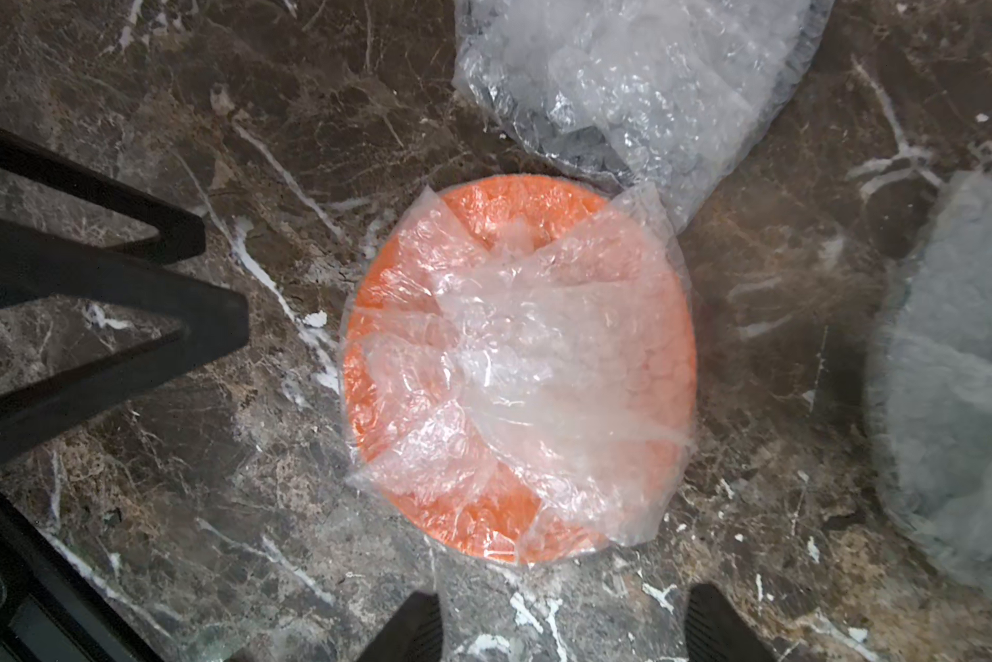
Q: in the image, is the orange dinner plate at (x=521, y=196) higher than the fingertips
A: Yes
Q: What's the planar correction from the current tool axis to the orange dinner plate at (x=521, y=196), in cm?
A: 2 cm to the left; 6 cm up
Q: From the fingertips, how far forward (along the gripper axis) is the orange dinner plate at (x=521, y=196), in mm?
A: About 131 mm
